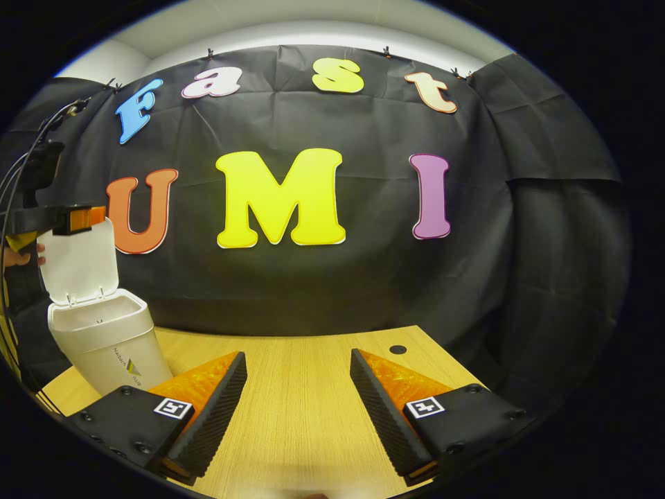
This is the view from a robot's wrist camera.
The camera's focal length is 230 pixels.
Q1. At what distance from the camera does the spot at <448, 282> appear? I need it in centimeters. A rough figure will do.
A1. about 69 centimeters

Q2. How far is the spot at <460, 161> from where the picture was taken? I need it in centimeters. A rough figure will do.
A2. about 63 centimeters

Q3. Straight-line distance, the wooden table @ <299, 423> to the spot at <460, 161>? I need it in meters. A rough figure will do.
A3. about 0.96 meters

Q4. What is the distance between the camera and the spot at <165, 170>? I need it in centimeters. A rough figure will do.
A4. about 51 centimeters

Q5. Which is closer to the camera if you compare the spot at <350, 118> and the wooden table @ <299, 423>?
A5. the wooden table @ <299, 423>

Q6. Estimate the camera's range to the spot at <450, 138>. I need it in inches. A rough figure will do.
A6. about 24 inches

